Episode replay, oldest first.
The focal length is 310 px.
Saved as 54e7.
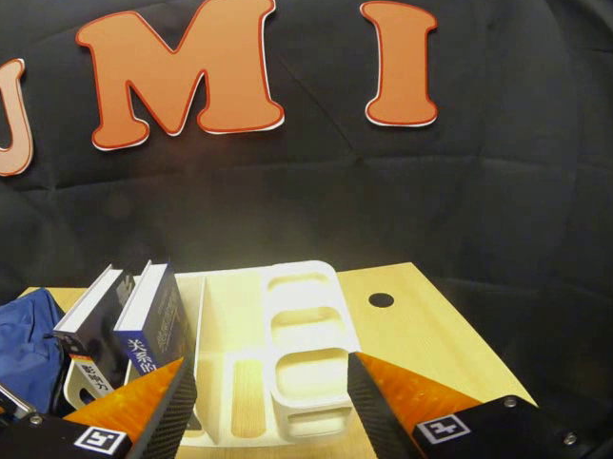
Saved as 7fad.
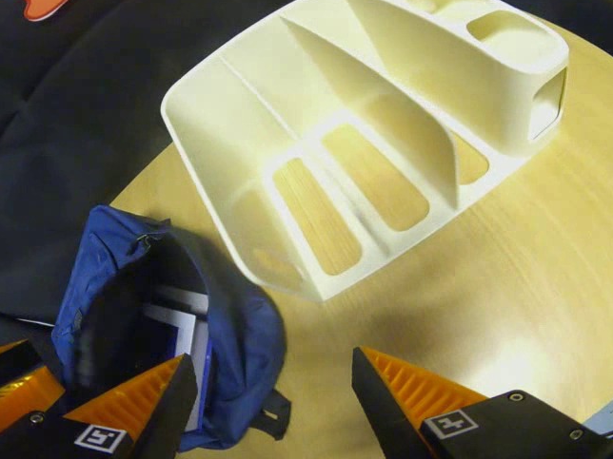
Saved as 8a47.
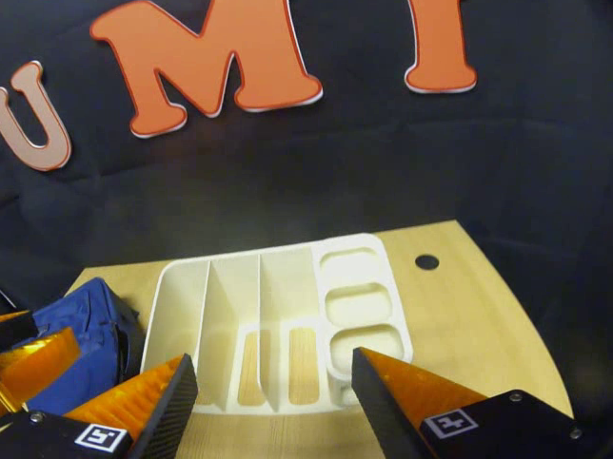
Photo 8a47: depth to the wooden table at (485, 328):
0.436 meters
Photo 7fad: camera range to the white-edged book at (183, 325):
0.290 meters
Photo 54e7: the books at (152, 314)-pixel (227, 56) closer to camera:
The books at (152, 314)
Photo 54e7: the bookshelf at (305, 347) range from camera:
0.327 meters
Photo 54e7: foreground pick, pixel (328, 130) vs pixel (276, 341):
Pixel (276, 341)
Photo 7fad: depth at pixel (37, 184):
0.410 meters
